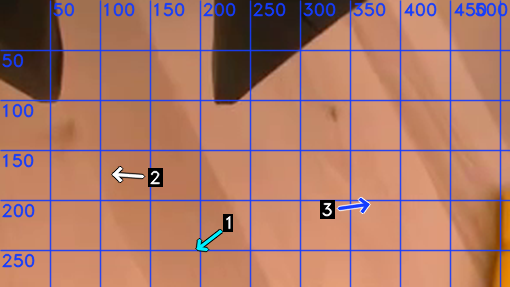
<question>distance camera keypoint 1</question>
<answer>9.6 inches.</answer>
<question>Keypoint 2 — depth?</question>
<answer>9.5 inches.</answer>
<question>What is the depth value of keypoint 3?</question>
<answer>10.7 inches.</answer>
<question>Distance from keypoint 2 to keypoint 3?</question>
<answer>4.6 inches.</answer>
